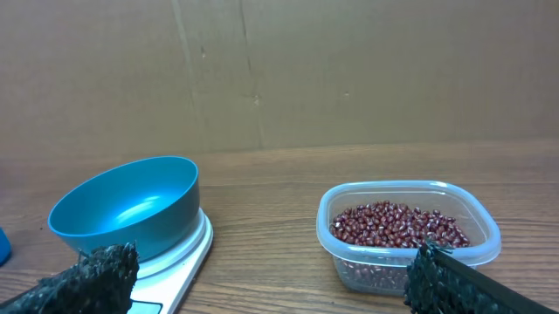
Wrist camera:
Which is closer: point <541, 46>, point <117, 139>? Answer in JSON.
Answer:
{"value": "point <541, 46>"}
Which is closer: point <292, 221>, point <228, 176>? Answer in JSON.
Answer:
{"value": "point <292, 221>"}
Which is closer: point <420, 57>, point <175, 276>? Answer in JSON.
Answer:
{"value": "point <175, 276>"}
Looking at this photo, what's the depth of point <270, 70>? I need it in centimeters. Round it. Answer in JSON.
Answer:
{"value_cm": 58}
